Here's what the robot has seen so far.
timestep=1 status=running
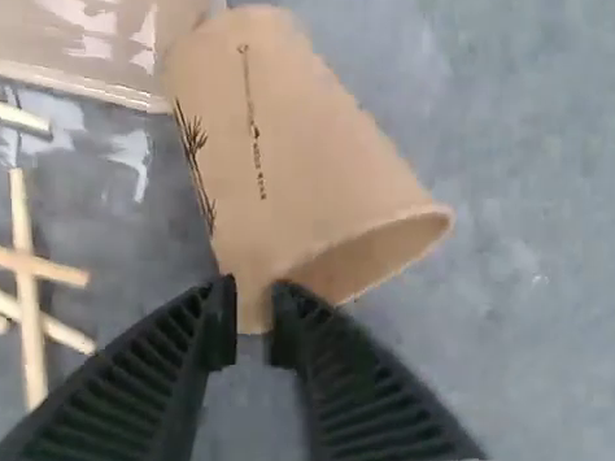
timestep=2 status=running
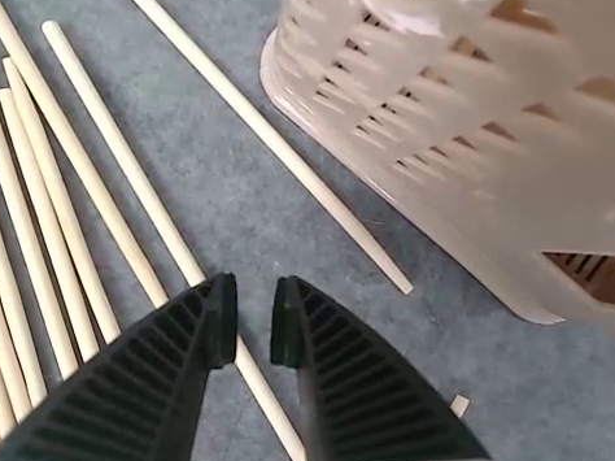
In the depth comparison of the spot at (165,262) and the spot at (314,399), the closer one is the spot at (314,399).
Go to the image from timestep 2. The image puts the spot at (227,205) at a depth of 20 cm.
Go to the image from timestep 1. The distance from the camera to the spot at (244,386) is 19 cm.
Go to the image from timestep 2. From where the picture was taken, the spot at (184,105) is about 20 cm away.
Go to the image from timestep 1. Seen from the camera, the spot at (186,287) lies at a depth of 20 cm.
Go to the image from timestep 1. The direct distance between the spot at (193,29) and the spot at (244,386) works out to 11 cm.
